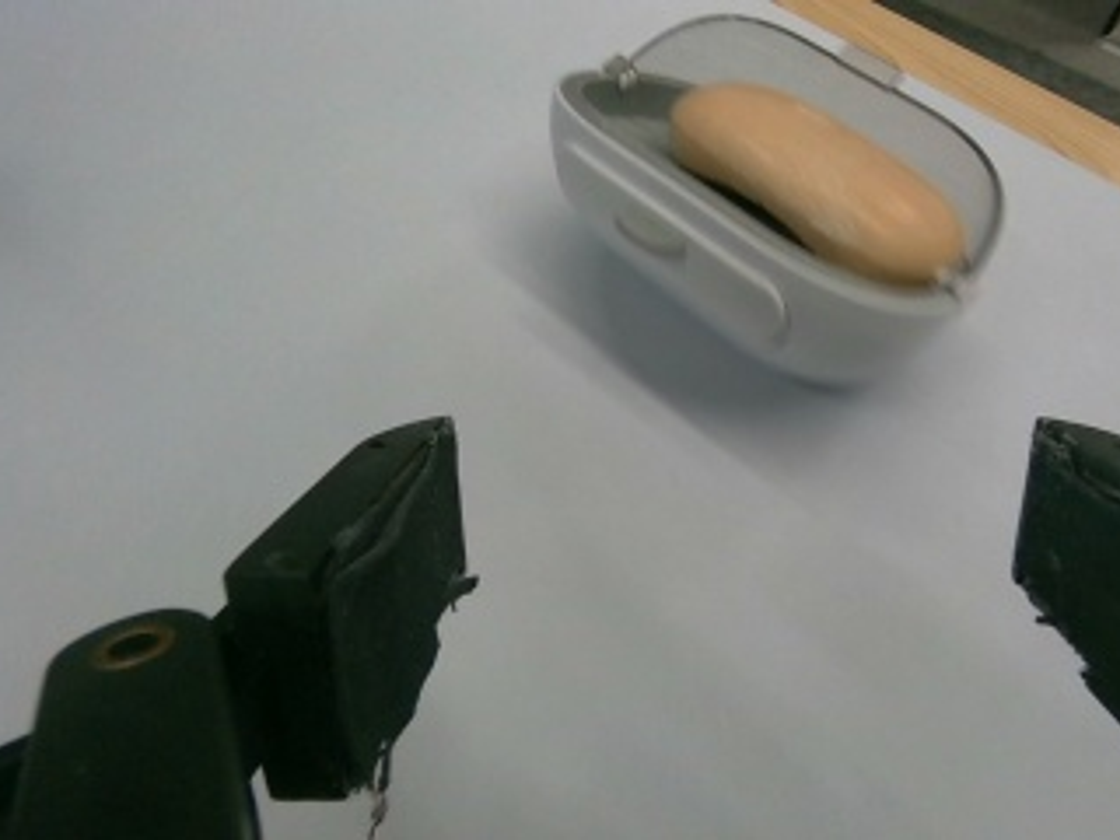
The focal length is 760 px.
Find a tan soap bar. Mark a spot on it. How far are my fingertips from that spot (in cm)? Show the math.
Where the fingertips would meet: at (734, 463), depth: about 11.2 cm
Tan soap bar: at (754, 138), depth: about 19.1 cm
Forward = object depth - fingertip depth = 19.1 - 11.2 = 7.9 cm
Right of the fingertips: about 1.1 cm
Down from the fingertips: about -7.7 cm
Straight-line distance = sqrt(forward^2 + right^2 + down^2) = sqrt(7.9^2 + 1.1^2 + (-7.7)^2) = 11.1 cm
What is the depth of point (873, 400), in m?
0.227
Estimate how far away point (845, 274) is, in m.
0.179
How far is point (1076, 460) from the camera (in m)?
0.087
